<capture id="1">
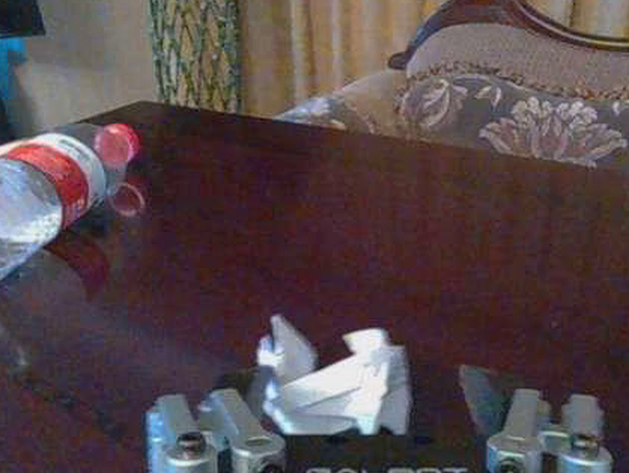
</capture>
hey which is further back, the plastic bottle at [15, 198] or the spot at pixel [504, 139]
The spot at pixel [504, 139].
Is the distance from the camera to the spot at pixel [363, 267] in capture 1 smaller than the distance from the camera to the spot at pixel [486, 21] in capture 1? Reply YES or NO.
YES.
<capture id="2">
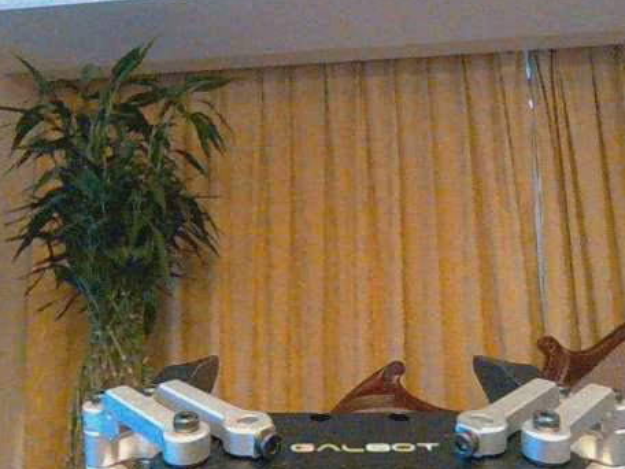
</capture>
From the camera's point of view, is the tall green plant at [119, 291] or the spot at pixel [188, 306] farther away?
The spot at pixel [188, 306].
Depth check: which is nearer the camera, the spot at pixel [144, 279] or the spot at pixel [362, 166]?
The spot at pixel [144, 279].
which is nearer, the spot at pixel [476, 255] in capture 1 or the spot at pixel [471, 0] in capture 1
The spot at pixel [476, 255] in capture 1.
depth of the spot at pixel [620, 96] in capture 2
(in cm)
Around 259 centimetres.
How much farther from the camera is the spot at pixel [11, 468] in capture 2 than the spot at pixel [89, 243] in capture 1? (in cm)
213 centimetres.
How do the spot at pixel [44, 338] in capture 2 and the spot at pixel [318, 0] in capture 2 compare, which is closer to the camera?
The spot at pixel [318, 0] in capture 2.
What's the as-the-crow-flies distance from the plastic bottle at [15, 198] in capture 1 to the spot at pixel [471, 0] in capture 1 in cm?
Around 150 centimetres.
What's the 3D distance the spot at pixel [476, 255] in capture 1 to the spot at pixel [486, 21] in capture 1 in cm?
Around 139 centimetres.
